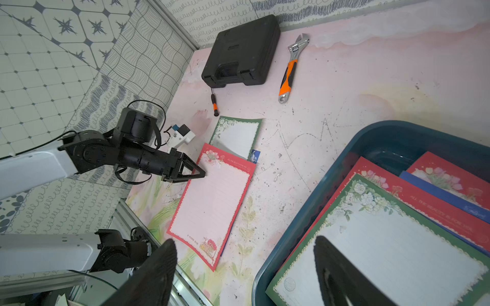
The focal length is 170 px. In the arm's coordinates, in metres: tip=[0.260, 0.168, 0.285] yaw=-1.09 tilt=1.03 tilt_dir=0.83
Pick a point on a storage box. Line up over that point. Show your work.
Storage box: at (392, 138)
Going straight down, the gripper lands at: (319, 245)
Gap right in the picture ≈ 0.140 m
Gap up in the picture ≈ 0.139 m
Picture right, in the arm's axes = (cos(yaw), sin(yaw)) = (cos(-1.09), sin(-1.09)) = (0.462, -0.887)
Picture up, in the arm's axes = (-sin(yaw), cos(yaw)) = (0.887, 0.462)
Move = gap right × picture right + gap up × picture up = 0.140 × (0.462, -0.887) + 0.139 × (0.887, 0.462) = (0.188, -0.060) m
Goal = tip + move = (0.260, 0.168) + (0.188, -0.060) = (0.448, 0.108) m
Distance to move = √(0.188² + (-0.060)²) = 0.197 m
Lined up before the move (within 0.02 m)? 0.197 ≥ 0.02, so no
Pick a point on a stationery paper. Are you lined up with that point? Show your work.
Stationery paper: at (411, 252)
Going straight down, the gripper lands at: (319, 245)
Gap right in the picture ≈ 0.120 m
Gap up in the picture ≈ -0.006 m
Picture right, in the arm's axes = (cos(yaw), sin(yaw)) = (cos(-1.09), sin(-1.09)) = (0.462, -0.887)
Picture up, in the arm's axes = (-sin(yaw), cos(yaw)) = (0.887, 0.462)
Move = gap right × picture right + gap up × picture up = 0.120 × (0.462, -0.887) + (-0.006) × (0.887, 0.462) = (0.050, -0.109) m
Goal = tip + move = (0.260, 0.168) + (0.050, -0.109) = (0.310, 0.059) m
Distance to move = √(0.050² + (-0.109)²) = 0.120 m
Lined up (within 0.02 m)? 0.120 ≥ 0.02, so no
